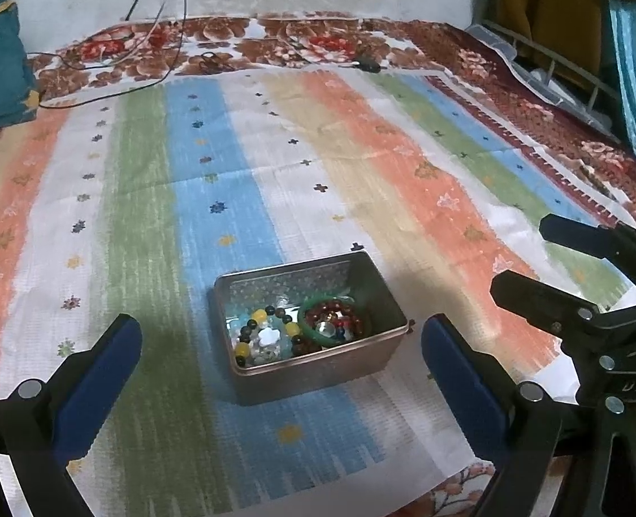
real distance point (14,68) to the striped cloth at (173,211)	73 centimetres
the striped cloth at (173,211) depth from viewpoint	41 centimetres
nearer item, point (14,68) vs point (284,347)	Point (284,347)
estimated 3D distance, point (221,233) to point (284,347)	17 centimetres
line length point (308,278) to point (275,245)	10 centimetres
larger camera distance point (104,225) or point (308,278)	Point (104,225)
